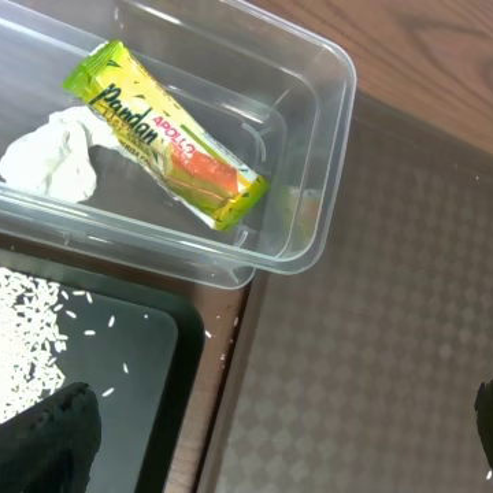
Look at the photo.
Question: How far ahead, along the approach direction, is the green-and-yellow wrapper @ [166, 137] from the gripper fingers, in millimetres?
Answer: 219mm

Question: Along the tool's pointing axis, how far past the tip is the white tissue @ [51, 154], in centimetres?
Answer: 17.5cm

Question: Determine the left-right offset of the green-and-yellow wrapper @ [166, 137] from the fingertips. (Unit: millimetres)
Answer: Left 77mm

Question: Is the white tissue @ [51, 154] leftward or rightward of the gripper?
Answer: Left

